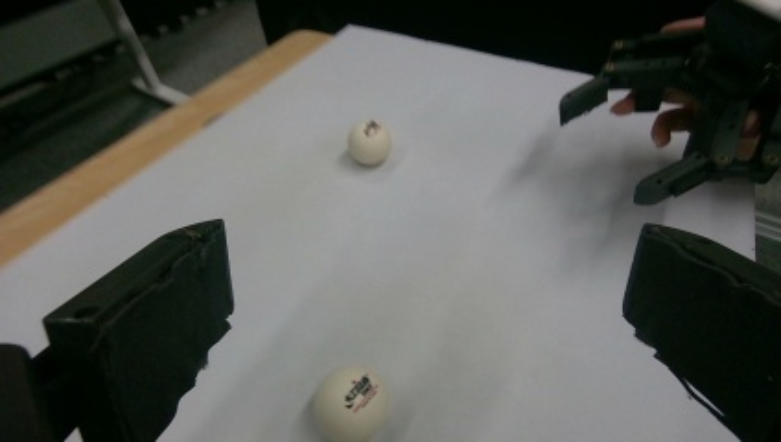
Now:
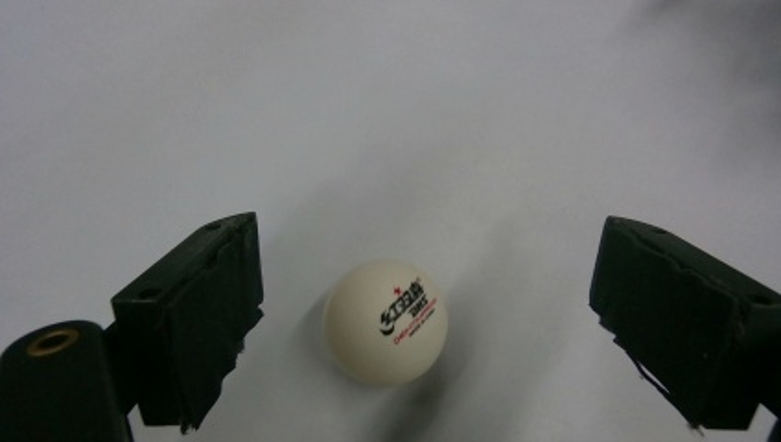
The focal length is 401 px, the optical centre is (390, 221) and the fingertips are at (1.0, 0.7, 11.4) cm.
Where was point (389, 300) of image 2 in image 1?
[349, 387]
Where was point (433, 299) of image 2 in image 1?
[376, 385]
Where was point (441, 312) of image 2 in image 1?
[381, 392]
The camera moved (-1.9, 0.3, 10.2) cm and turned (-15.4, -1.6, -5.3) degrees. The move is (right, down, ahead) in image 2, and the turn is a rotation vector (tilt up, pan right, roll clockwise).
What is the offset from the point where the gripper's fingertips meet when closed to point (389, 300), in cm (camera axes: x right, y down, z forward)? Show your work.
In image 1: (349, 387)
Lens distortion: small
Without the rotation = (349, 387) rotated by (15.4, 1.6, 5.3) degrees = (353, 267)
Shift in x = 353 − 389 = -36 px
Pixels from centre = 353 − 390 = -37 px
Depth = (focal length × move right − pixels from centre × move ahead) / shift = (401 × (-1.9) − (-37) × 10.2) / (-36) = (-761.9 − (-377.4)) / (-36) = -384.5 / (-36) = 10.7 cm
Right of the camera = (x − centre x) × depth / focal length = (389 − 390) × 10.7 / 401 = 0.0 cm
Down from the camera = (y − centre y) × depth / focal length = (300 − 221) × 10.7 / 401 = 2.1 cm
From the fingertips = (right, down, depth) − fingertips = (0.0, 2.1, 10.7) − (1.0, 0.7, 11.4) = (-1.0, 1.4, -0.7) cm
Would closing now pinch that exact spot? maybe
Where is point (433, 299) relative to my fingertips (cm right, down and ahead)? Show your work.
In image 1: (376, 385)
Lens distortion: small
Without the rotation = (376, 385) rotated by (15.4, 1.6, 5.3) degrees = (379, 268)
Shift in x = 379 − 433 = -54 px
Pixels from centre = 379 − 390 = -11 px
Depth = (focal length × move right − pixels from centre × move ahead) / shift = (401 × (-1.9) − (-11) × 10.2) / (-54) = (-761.9 − (-112.2)) / (-54) = -649.7 / (-54) = 12.0 cm
Right of the camera = (x − centre x) × depth / focal length = (433 − 390) × 12.0 / 401 = 1.3 cm
Down from the camera = (y − centre y) × depth / focal length = (299 − 221) × 12.0 / 401 = 2.3 cm
From the fingertips = (right, down, depth) − fingertips = (1.3, 2.3, 12.0) − (1.0, 0.7, 11.4) = (0.3, 1.6, 0.6) cm
Would closing now pinch that exact spot? maybe
